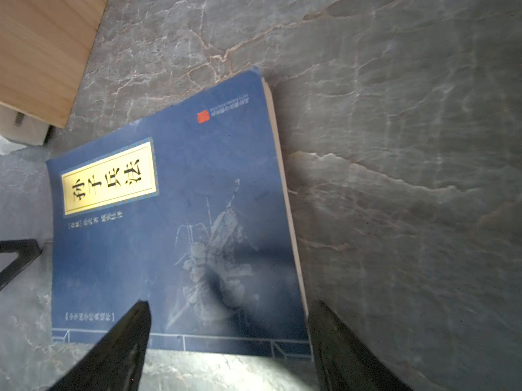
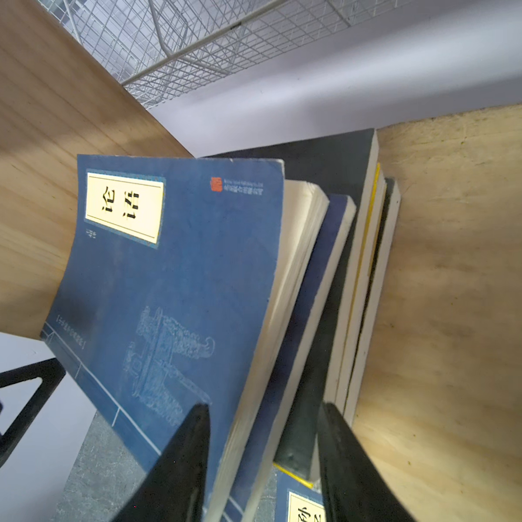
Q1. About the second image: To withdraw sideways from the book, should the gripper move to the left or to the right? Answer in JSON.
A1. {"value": "right"}

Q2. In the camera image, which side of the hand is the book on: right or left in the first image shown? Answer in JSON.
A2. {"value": "left"}

